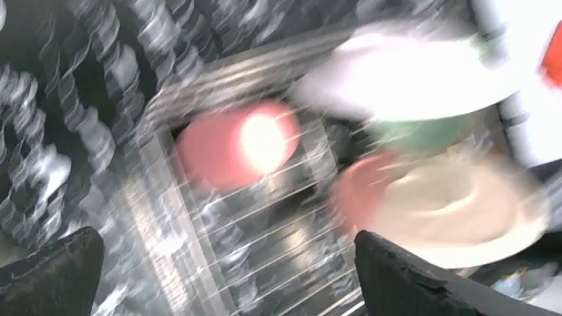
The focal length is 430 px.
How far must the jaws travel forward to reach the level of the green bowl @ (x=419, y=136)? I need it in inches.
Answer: 11.3 in
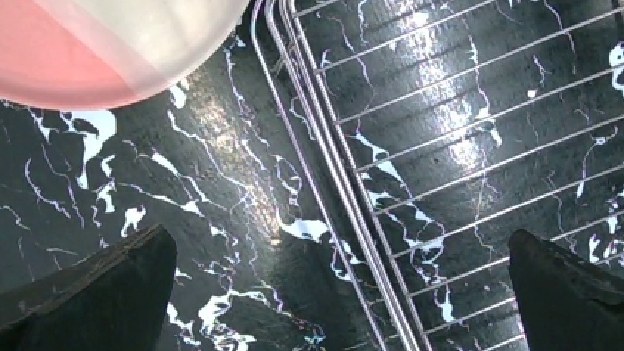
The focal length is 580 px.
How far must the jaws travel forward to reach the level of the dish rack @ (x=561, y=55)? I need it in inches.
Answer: 7.3 in
